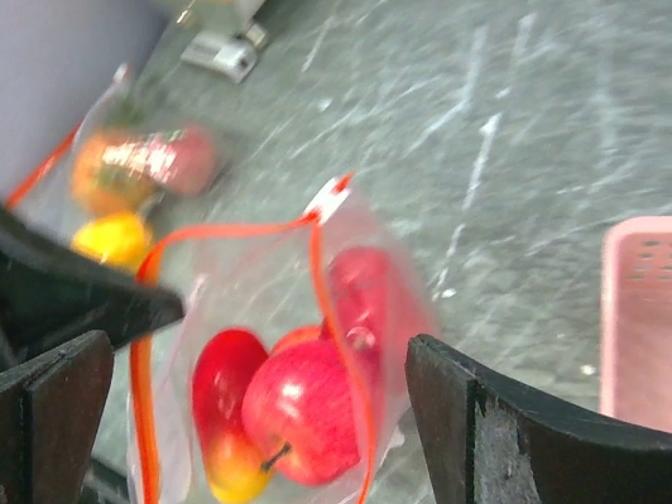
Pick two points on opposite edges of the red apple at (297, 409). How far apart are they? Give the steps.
Physical size ~ 7.3 cm
Endpoints: (291, 346), (305, 484)
Size in the image = sqrt((305 - 291)**2 + (484 - 346)**2) = 139 px
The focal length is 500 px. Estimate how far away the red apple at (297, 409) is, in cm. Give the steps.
Depth = focal length * physical size / size in the image = 500 * 7.3 / 139 = 26.3 cm
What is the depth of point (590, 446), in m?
0.063
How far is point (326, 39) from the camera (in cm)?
57.8
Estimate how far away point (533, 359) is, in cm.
36.2
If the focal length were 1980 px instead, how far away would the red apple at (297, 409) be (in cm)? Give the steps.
Depth = focal length * physical size / size in the image = 1980 * 7.3 / 139 = 104.0 cm
